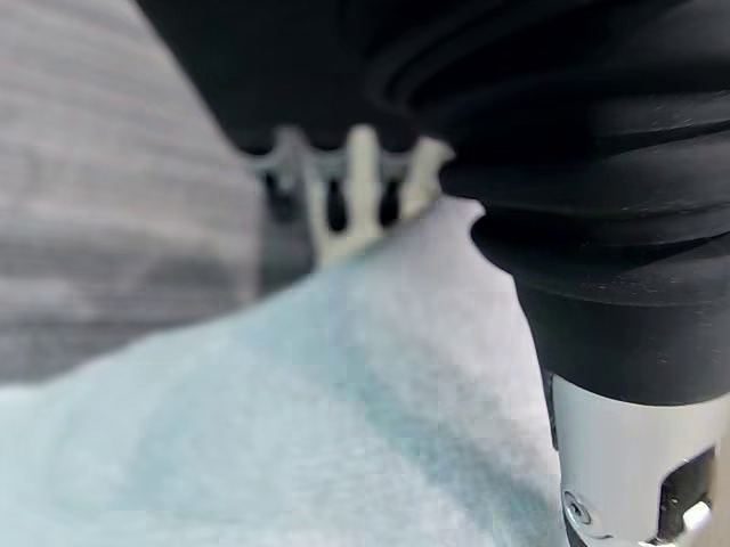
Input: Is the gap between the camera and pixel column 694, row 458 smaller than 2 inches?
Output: No.
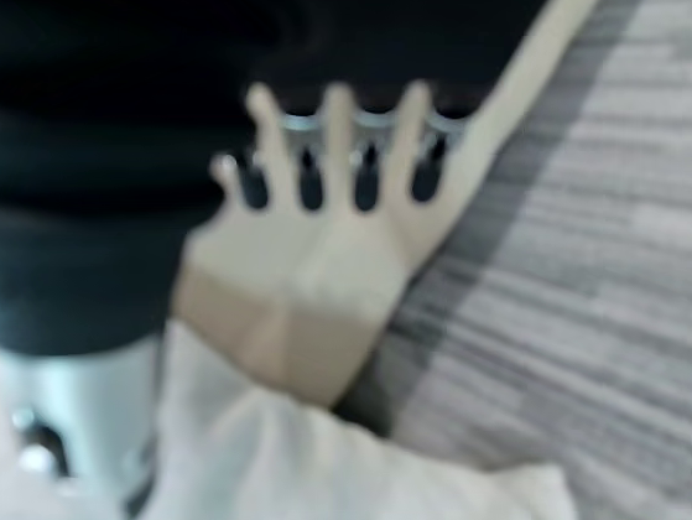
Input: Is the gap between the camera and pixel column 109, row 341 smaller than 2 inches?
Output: No.
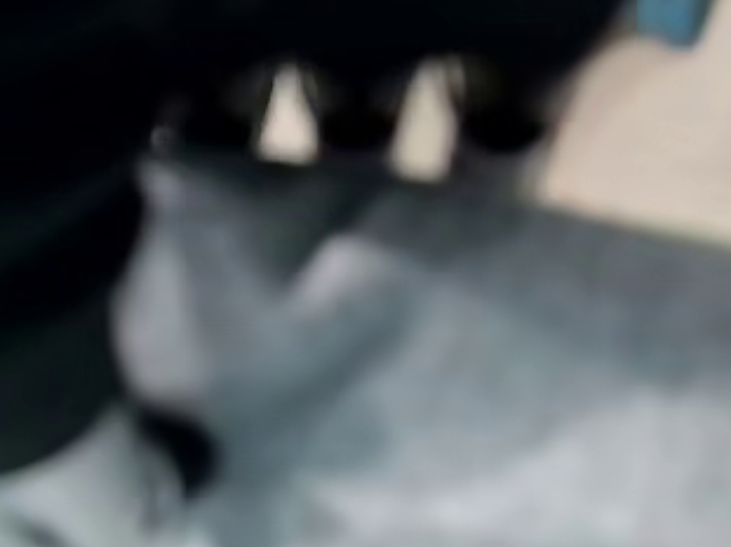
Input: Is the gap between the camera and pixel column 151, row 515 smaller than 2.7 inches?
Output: No.
